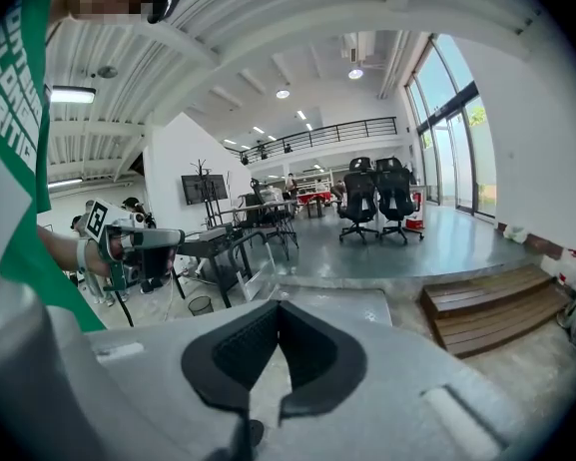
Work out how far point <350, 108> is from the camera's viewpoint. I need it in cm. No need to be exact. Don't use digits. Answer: five hundred twenty-four centimetres
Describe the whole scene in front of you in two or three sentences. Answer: A wide fisheye view shows a bright, high-ceilinged workspace with white walls, office chairs, desks and a railed upper level. Dark gripper jaws are in the foreground over a grey surface, and a person in a green top stands at the left beside another device with a black-and-white marker. Wooden steps lead up to the raised floor on the right.
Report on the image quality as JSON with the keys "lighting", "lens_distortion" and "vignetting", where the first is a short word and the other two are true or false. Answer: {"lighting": "bright", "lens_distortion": true, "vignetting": true}
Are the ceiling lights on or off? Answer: The ceiling lights are on.
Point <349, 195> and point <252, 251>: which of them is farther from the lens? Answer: point <252, 251>
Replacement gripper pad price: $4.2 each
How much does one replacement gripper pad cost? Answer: $4.2 each
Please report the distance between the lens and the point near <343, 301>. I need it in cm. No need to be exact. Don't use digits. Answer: one hundred twenty-two centimetres
